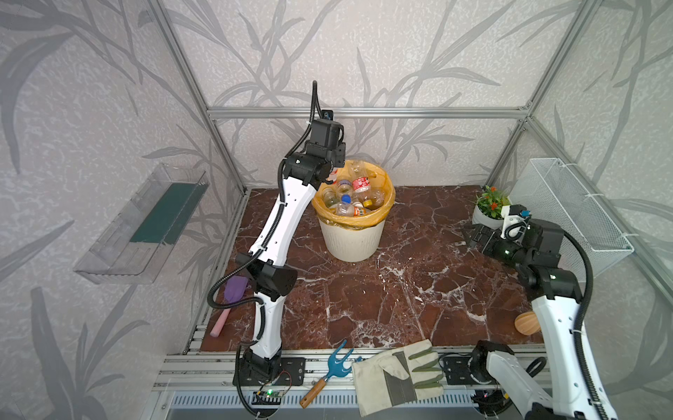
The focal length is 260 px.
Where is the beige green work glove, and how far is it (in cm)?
(413, 371), 74.1 cm
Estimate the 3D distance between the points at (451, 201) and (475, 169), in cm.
18.7
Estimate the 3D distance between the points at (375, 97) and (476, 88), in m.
0.358
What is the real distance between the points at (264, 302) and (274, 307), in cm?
2.4
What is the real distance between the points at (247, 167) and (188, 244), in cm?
42.9
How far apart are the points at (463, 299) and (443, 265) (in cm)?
14.0
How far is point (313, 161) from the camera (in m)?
0.542
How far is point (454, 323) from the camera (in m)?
0.844
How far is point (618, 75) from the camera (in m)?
0.663
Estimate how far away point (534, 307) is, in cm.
48.8
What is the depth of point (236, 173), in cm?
116.9
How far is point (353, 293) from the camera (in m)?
0.907
